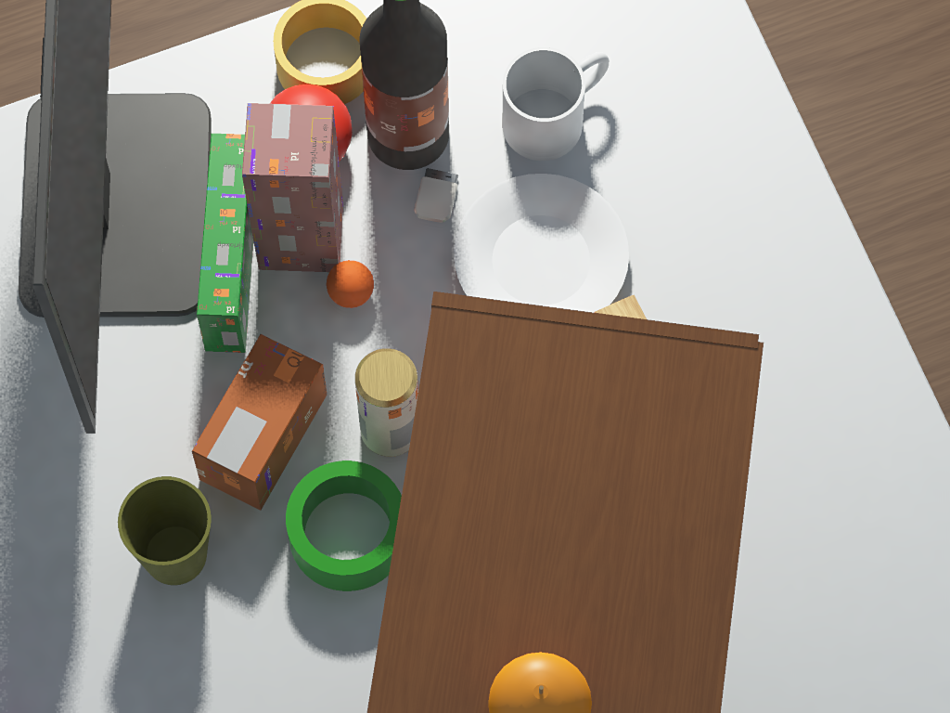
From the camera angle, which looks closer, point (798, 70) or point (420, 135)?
point (420, 135)

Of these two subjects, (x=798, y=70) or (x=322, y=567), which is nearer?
(x=322, y=567)

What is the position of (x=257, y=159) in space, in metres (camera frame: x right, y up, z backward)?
(-0.183, 0.166, -2.519)

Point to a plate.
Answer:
(542, 244)

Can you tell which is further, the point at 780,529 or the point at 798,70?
the point at 798,70

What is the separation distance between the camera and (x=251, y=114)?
2.534 m

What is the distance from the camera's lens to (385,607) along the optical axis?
1.814m

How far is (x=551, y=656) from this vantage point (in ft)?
5.758

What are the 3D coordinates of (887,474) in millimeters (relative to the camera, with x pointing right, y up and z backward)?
(363, -104, -2633)

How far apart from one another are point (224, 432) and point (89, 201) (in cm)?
23.2

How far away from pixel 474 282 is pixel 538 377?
82.1 centimetres

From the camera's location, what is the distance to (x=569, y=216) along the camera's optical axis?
2.716 m

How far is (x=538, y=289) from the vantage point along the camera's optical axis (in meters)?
2.693

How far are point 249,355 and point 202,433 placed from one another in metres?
0.081

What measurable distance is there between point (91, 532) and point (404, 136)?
447mm

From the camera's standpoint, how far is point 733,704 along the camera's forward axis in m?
2.558

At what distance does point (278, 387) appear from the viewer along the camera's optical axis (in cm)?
258.2

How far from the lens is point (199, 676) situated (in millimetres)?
2568

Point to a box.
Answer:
(225, 250)
